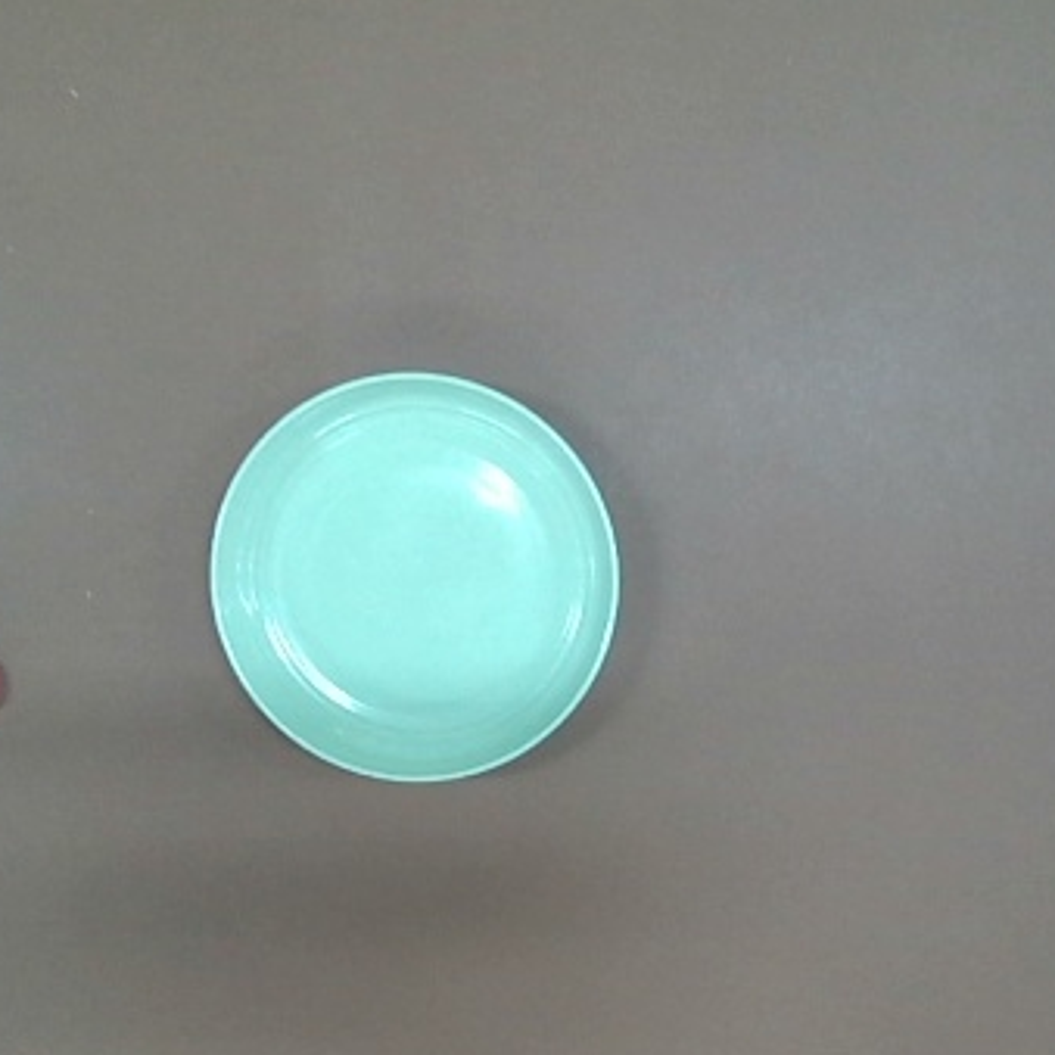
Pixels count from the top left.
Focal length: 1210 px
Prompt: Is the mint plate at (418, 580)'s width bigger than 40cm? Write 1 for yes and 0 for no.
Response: 0

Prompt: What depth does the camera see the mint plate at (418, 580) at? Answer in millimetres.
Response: 607

